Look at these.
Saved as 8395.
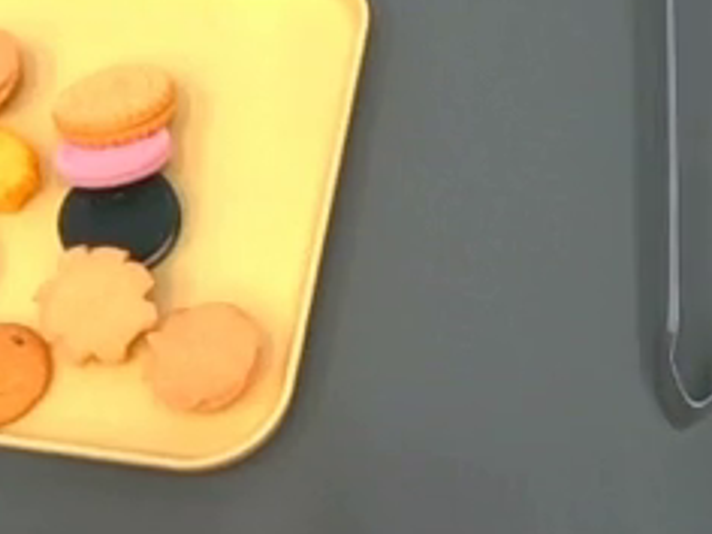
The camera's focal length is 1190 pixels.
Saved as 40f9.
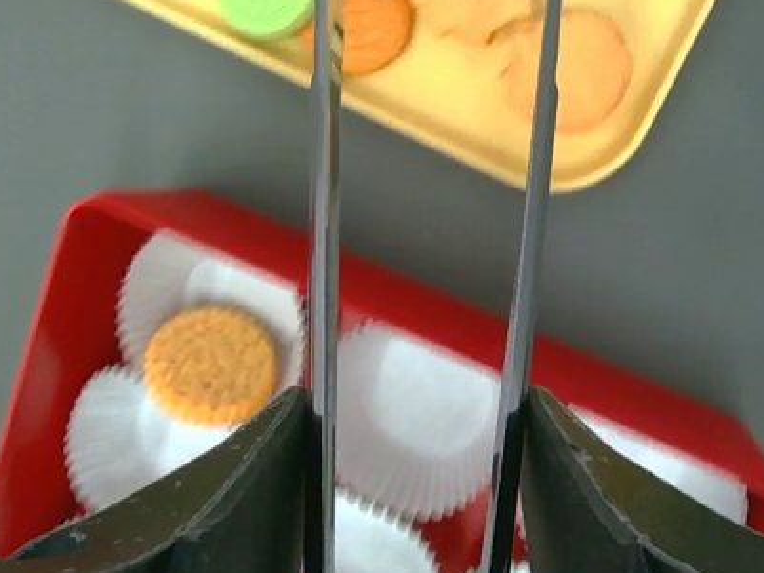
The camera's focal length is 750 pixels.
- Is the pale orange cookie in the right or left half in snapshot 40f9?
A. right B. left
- B
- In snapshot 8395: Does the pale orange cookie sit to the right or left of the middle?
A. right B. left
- B
